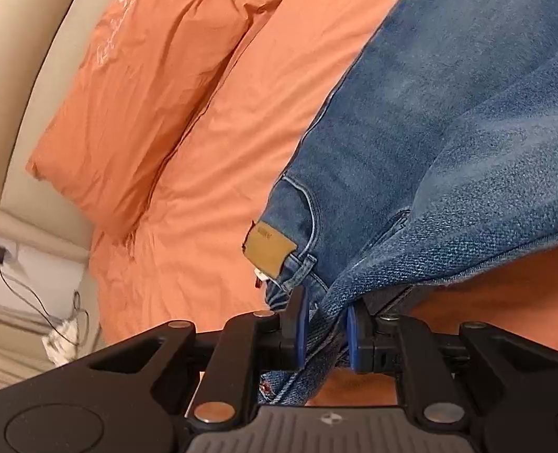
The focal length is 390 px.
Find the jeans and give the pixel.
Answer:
(512, 128)

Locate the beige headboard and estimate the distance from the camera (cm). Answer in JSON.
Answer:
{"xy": [41, 29], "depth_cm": 80.8}

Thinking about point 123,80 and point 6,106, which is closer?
point 123,80

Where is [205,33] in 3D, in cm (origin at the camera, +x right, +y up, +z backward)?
(-15.9, 38.3, -70.7)

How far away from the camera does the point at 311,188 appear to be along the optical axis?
0.44m

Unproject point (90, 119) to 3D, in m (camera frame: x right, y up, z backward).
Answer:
(-0.441, 0.236, -0.800)

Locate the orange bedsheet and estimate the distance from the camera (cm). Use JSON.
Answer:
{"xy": [277, 92], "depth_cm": 58.2}

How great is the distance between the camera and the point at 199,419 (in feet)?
0.20

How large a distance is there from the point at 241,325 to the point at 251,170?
19.38 inches

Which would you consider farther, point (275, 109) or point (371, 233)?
point (275, 109)

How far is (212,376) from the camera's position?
75 mm

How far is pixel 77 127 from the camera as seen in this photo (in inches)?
32.28

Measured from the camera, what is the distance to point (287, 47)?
597 millimetres

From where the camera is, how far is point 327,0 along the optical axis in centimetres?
54.5

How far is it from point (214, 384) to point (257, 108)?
0.59m

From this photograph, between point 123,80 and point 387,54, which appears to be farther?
point 123,80

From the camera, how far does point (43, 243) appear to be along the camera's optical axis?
1131 millimetres

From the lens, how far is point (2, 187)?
1.01m

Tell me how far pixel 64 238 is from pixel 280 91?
3.151 feet

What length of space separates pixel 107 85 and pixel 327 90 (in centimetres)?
54.1
